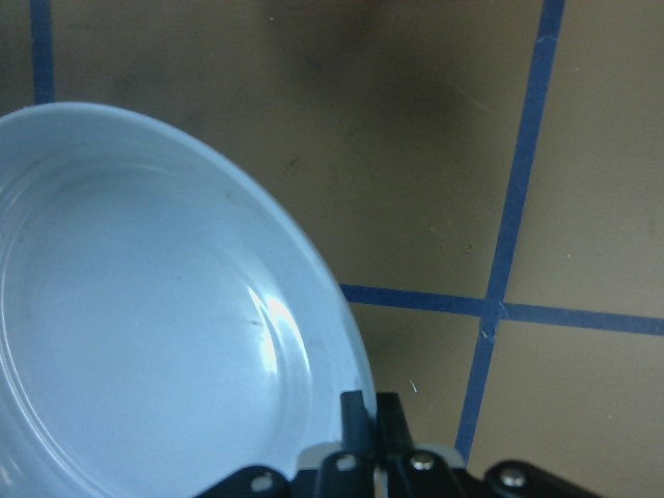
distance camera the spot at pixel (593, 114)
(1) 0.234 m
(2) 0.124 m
(1) 0.234 m

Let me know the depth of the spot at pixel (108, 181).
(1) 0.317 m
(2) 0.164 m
(2) 0.164 m

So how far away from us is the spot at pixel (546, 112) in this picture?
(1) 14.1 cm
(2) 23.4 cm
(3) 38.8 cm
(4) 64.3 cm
(2) 23.4 cm

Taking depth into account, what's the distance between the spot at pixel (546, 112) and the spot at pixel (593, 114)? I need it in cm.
2.3 cm.

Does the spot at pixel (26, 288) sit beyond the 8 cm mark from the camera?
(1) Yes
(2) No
(1) Yes

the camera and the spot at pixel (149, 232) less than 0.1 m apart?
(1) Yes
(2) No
(2) No

